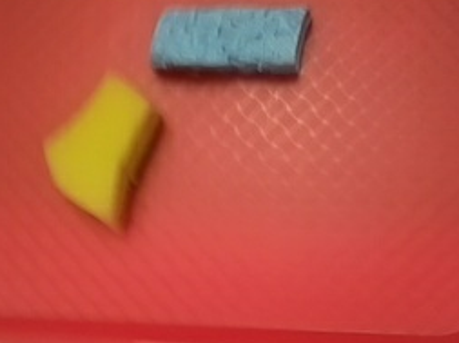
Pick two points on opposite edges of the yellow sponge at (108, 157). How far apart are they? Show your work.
True size ≈ 5.8 cm
Edge pixels: (70, 201), (153, 107)
Apparent size = √((153 − 70)² + (201 − 107)²) = 125 px
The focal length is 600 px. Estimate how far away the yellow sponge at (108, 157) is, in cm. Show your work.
Distance = focal length × true size / apparent size = 600 × 5.8 / 125 = 27.8 cm
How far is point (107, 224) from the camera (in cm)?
28.2
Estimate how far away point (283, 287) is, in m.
0.28
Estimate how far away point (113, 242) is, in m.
0.29
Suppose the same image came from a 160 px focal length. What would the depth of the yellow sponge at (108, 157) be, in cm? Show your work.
Distance = focal length × true size / apparent size = 160 × 5.8 / 125 = 7.4 cm
